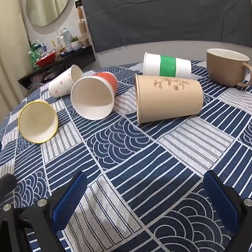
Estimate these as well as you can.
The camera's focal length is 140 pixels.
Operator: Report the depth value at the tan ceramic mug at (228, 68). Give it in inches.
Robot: 8.2 inches.
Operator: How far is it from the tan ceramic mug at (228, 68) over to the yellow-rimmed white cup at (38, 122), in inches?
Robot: 14.6 inches.
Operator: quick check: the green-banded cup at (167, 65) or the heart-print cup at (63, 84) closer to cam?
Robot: The green-banded cup.
